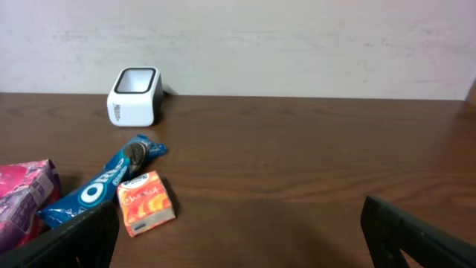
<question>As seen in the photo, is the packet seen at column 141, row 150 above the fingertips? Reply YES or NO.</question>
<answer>YES</answer>
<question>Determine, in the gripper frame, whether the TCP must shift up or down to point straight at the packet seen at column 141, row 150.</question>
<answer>down</answer>
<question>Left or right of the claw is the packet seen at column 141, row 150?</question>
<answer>left</answer>
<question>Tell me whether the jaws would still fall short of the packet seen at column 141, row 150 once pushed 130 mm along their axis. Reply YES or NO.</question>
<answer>YES</answer>
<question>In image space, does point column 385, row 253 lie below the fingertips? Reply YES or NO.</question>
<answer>YES</answer>
